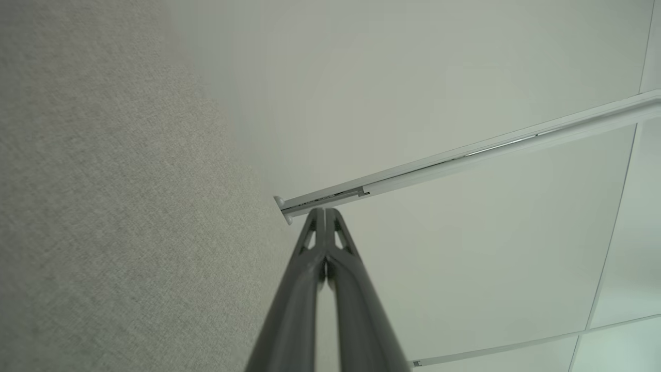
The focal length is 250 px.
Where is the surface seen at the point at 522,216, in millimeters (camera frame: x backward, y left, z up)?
(-821, -638, -61)

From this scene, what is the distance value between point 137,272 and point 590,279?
4.608ft

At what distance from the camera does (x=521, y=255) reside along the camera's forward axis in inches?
35.26

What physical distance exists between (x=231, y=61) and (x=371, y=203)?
0.563 m

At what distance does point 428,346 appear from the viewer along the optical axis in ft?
3.846

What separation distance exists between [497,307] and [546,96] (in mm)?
829

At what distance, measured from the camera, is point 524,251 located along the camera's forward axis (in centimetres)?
88.6

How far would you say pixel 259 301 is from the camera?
10.92 inches

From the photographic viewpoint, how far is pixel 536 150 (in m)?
0.709

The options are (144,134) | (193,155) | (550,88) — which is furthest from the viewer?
(550,88)

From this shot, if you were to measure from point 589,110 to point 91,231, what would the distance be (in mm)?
1008

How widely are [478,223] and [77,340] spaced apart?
0.955m

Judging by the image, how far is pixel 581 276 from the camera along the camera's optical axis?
926mm

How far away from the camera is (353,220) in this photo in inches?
33.49

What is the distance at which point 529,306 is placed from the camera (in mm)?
1020

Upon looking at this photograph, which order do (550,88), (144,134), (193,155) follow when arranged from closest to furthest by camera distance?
(144,134) < (193,155) < (550,88)

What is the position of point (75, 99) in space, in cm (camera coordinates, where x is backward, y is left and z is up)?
(-15.4, 16.4, 6.4)

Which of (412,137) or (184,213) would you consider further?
(412,137)

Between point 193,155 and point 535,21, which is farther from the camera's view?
point 535,21

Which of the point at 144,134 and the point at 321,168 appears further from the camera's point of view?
the point at 321,168

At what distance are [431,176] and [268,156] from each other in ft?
1.631

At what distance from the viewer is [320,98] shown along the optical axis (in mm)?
671

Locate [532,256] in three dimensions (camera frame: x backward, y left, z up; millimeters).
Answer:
(-896, -736, -212)
